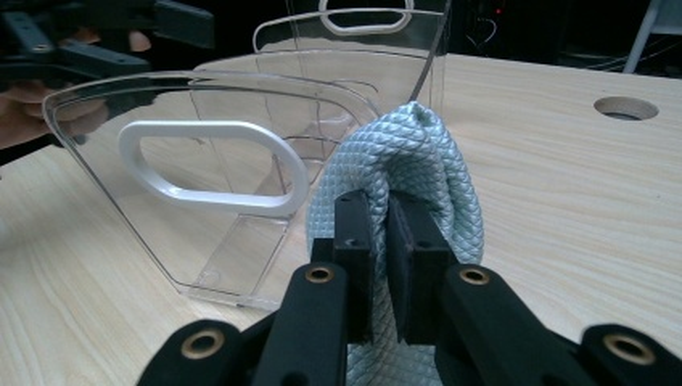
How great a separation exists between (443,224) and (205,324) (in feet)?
0.213

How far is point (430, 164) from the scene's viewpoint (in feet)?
0.310

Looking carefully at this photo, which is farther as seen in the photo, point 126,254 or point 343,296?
point 126,254

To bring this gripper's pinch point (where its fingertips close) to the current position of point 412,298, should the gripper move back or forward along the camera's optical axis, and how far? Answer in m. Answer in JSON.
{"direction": "back", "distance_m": 0.038}

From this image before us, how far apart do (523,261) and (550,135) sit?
0.512ft

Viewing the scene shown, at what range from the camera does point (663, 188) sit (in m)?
0.247

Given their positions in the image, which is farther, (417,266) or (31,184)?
(31,184)

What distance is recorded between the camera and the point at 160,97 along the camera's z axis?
139 mm

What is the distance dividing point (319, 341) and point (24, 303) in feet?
0.982

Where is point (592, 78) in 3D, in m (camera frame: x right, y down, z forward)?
(0.282, -0.128, 0.388)

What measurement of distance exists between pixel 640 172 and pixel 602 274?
4.51 inches

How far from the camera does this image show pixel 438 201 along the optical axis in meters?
0.096

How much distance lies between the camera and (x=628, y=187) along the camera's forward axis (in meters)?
0.252

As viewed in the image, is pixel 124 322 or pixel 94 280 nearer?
pixel 124 322

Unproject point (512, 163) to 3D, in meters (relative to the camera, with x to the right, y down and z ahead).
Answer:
(0.144, -0.025, 0.292)

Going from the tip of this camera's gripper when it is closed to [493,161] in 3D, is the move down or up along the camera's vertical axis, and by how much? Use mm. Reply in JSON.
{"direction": "up", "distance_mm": 33}

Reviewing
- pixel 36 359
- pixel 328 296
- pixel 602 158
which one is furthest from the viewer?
pixel 602 158

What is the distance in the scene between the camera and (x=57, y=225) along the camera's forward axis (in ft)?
1.023

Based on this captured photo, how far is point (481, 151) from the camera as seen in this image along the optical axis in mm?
310

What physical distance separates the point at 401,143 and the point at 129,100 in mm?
116

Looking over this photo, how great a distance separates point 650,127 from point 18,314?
515 millimetres

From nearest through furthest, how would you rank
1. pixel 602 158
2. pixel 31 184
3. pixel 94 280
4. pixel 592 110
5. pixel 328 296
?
pixel 328 296, pixel 94 280, pixel 602 158, pixel 592 110, pixel 31 184

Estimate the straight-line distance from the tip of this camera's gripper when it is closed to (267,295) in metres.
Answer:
0.137

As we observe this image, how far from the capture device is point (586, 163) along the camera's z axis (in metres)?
0.279

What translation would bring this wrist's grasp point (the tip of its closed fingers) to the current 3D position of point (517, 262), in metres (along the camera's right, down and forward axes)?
(0.101, 0.037, 0.104)

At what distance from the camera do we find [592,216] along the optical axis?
0.236m

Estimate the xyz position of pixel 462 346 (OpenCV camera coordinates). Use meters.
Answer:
(0.022, 0.027, 0.062)
